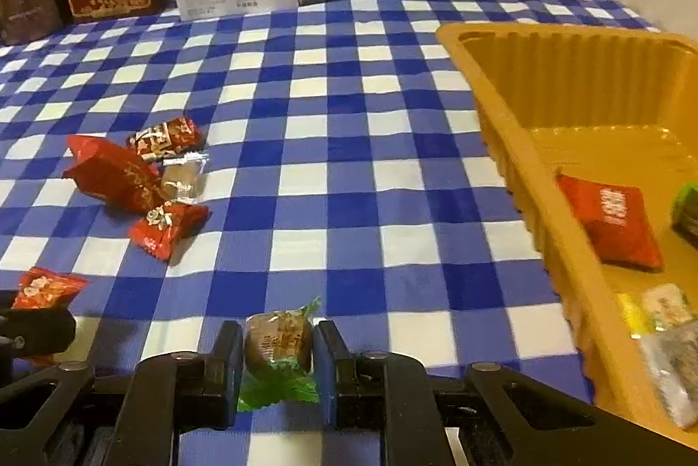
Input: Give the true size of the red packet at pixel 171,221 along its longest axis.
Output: roughly 3.4 centimetres
